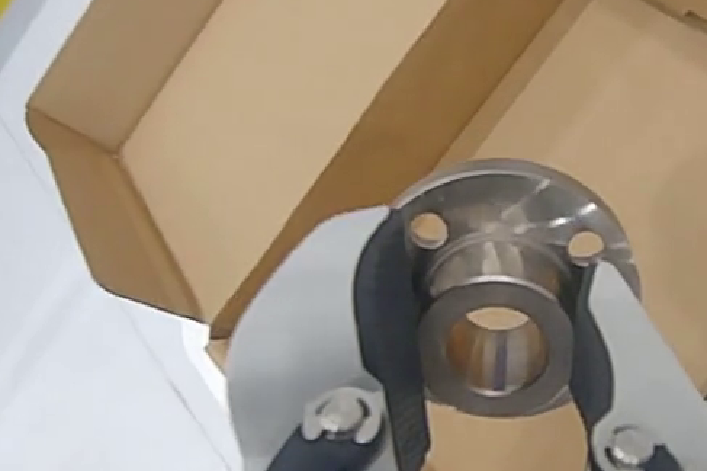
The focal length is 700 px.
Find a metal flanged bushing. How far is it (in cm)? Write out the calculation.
Position in the image: (505, 240)
Opposite edges: (505, 159), (543, 411)
Span in the image = √((543 - 505)² + (411 - 159)²) = 255 px
Physical span ≈ 4.9 cm
Depth = focal length · physical span / span in the image = 700 · 4.9 / 255 = 13.5 cm
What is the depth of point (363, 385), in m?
0.101
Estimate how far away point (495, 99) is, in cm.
39.5
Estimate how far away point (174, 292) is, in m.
0.371
